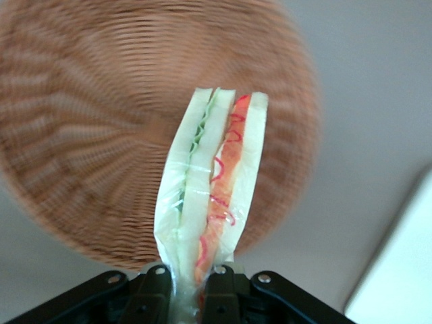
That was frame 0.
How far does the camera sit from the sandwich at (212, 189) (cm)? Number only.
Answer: 13.1
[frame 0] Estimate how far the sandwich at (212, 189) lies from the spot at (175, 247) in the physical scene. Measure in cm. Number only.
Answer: 3.3
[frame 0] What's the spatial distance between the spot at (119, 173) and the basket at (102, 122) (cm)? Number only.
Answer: 5.7
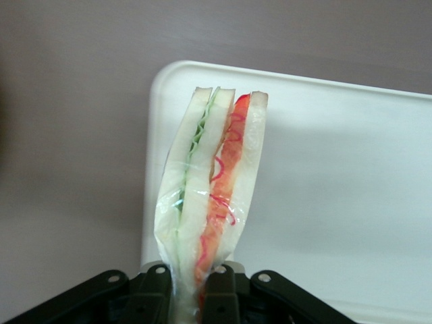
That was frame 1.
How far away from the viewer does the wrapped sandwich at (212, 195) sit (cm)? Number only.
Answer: 12.8
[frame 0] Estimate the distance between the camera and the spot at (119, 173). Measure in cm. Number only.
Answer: 28.7
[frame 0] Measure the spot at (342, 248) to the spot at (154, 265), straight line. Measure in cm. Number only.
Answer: 29.5
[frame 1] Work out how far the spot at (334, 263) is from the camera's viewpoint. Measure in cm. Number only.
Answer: 29.9
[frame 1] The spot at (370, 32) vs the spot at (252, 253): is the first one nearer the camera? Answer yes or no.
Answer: Yes.
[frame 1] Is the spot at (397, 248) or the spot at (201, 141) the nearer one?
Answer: spot at (201, 141)
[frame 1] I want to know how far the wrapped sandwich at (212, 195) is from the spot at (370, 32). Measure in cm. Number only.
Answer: 21.7
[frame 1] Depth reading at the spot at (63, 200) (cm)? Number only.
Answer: 29.3
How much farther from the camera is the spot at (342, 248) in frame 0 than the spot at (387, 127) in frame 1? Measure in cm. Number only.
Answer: 8.5
